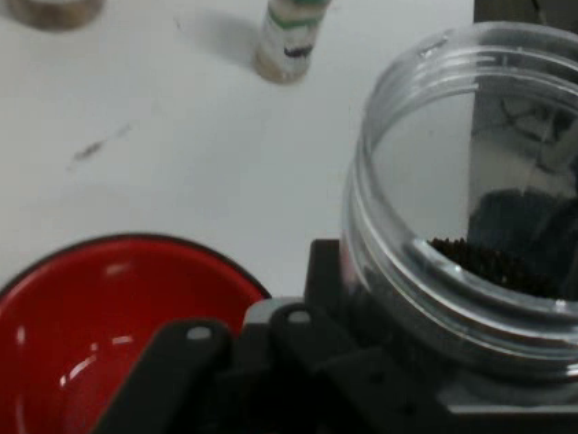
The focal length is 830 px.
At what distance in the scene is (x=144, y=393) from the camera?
0.124 m

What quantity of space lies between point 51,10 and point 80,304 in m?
0.200

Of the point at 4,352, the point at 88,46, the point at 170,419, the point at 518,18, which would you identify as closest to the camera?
the point at 170,419

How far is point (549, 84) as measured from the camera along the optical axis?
0.180 metres

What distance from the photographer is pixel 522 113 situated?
184 millimetres

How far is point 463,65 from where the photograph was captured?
0.583ft

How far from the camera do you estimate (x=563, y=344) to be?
5.30 inches

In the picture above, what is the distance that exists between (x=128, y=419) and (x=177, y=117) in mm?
422

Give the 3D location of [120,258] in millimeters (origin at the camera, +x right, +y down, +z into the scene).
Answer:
(-84, 21, 420)

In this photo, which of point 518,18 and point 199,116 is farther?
point 518,18

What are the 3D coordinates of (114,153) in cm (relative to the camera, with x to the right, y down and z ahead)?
(-10.5, -3.9, 50.8)

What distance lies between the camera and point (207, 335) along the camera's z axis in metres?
0.142

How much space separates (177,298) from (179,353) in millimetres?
306

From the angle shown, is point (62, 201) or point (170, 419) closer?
point (170, 419)

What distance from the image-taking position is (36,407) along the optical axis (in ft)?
1.378

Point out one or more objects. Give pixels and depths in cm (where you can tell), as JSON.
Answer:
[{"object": "jar", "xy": [529, 199]}, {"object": "bowl", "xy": [66, 364], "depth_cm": 43.3}]

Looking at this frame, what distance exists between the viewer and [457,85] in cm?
18.0

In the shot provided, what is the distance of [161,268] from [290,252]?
97mm
